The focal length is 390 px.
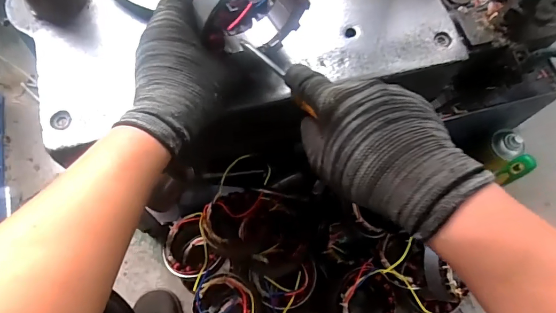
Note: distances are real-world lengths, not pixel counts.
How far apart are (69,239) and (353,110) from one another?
21.0cm

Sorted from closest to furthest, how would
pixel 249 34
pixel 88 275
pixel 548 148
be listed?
pixel 88 275 → pixel 249 34 → pixel 548 148

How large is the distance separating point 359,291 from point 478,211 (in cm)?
58.0

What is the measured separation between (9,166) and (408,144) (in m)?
0.850

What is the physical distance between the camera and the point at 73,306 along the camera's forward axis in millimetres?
230

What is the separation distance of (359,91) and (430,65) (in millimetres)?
187

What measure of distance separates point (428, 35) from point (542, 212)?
26.10 inches

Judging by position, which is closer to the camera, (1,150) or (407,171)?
(407,171)

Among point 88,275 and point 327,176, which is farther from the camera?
point 327,176

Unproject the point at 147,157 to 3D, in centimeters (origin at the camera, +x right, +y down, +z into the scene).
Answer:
(-10.1, 0.1, 29.6)

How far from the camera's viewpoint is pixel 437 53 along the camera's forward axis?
44.5cm

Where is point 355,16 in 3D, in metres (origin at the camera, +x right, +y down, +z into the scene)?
(0.087, -0.158, 0.452)

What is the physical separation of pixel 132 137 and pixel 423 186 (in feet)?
0.696

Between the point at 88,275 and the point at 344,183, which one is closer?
the point at 88,275

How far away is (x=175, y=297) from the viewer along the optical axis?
28.66 inches

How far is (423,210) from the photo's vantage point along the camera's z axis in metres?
0.262

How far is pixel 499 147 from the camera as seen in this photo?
730mm

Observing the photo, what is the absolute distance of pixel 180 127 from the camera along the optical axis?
1.064 feet

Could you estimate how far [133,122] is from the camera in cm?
30.8

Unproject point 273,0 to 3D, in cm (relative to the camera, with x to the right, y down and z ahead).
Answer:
(-0.6, -16.2, 40.8)

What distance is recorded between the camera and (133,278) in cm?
74.4

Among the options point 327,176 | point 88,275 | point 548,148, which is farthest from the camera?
point 548,148

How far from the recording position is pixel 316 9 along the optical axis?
1.509ft
